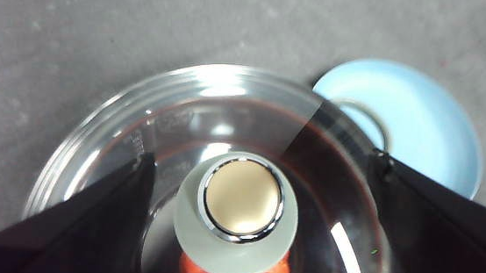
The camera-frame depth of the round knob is 8 inches.
